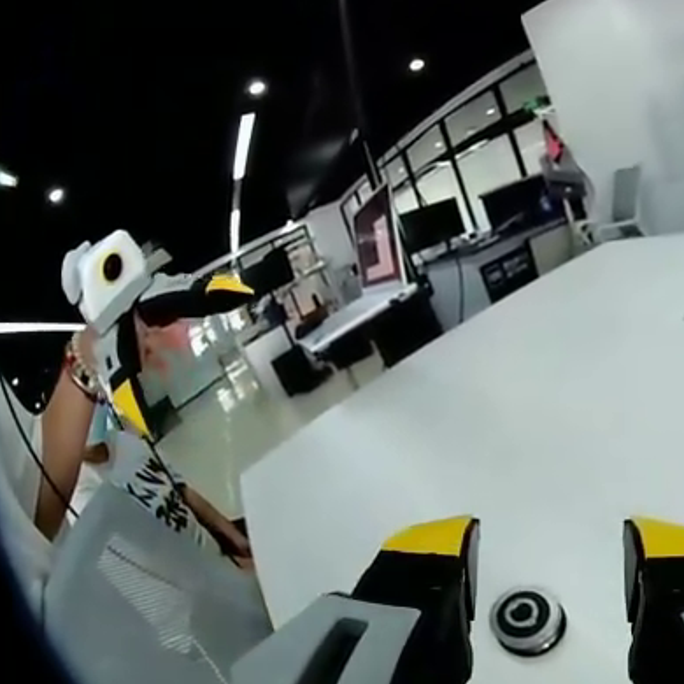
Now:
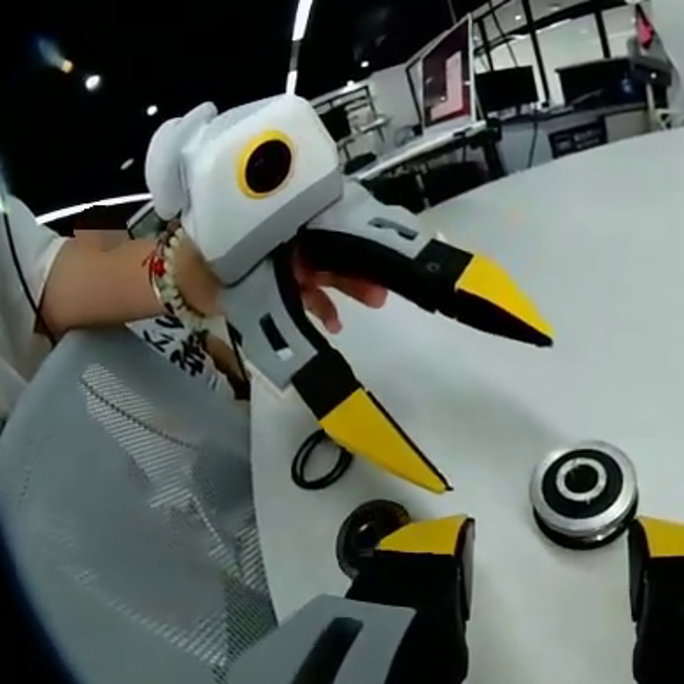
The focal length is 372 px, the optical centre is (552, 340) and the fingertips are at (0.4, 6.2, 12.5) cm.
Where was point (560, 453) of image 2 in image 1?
[507, 595]
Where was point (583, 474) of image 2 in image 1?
[523, 610]
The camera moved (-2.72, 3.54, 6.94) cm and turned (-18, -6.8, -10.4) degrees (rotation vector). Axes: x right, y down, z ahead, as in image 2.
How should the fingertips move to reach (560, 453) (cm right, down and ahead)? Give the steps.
Same point in image 1: (507, 595)
Lens distortion: too large to triangulate
Depth ~ 14.7 cm
Right of the camera = (x - centre x) * depth / focal length = (560 - 552) * 14.7 / 372 = 0.3 cm
Down from the camera = (y - centre y) * depth / focal length = (453 - 340) * 14.7 / 372 = 4.5 cm
Offset = (right, down, depth) - fingertips = (0.3, 4.5, 14.7) - (0.4, 6.2, 12.5) = (-0.1, -1.7, 2.2) cm
Would closing now pinch that exact spot? no
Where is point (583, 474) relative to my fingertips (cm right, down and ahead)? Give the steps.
Same point in image 1: (523, 610)
Lens distortion: too large to triangulate
Depth ~ 13.6 cm
Right of the camera ~ 1.2 cm
Down from the camera ~ 5.2 cm
Offset = (right, down, depth) - fingertips = (1.2, 5.2, 13.6) - (0.4, 6.2, 12.5) = (0.8, -1.0, 1.1) cm
Would closing now pinch that exact spot? maybe
